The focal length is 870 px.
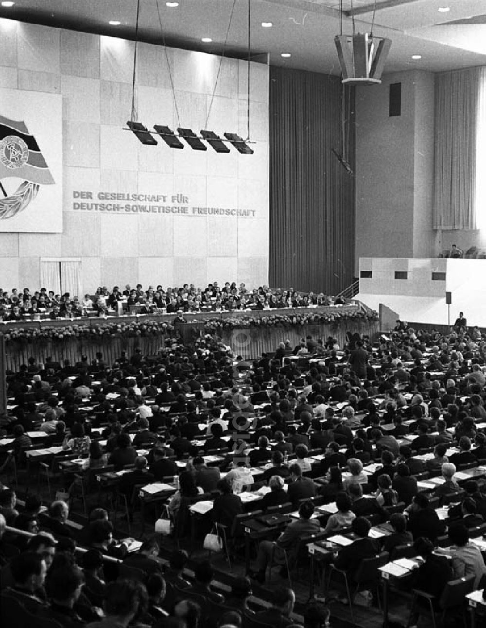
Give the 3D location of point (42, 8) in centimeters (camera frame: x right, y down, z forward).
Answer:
(-592, -900, 2575)

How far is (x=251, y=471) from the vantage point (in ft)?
33.5

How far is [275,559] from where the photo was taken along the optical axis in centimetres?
842

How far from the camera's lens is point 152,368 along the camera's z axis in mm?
17656

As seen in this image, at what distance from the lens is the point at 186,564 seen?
845 centimetres

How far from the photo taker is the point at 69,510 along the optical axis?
10.3 metres

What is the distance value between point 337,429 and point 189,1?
17063 millimetres

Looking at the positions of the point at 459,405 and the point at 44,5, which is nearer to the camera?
the point at 459,405

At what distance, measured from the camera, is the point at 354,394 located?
1507cm

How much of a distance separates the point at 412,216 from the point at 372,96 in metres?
5.42

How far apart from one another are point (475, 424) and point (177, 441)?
4.72 m

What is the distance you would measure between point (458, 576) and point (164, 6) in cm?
2187

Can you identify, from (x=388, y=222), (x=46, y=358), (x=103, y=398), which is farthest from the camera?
(x=388, y=222)

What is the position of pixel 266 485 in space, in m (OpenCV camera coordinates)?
(0.27, 1.97, 10.04)

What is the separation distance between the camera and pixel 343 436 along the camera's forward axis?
464 inches

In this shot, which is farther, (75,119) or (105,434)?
(75,119)

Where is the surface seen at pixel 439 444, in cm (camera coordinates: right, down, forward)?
(256, 169, 1135)

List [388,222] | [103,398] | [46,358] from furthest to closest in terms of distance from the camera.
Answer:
[388,222] > [46,358] > [103,398]

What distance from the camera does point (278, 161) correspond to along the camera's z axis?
3425 cm

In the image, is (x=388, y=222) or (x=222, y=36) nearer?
(x=222, y=36)

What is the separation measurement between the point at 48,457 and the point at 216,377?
666 cm

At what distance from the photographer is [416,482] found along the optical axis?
9.52 metres

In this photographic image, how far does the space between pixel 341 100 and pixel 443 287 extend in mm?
9516
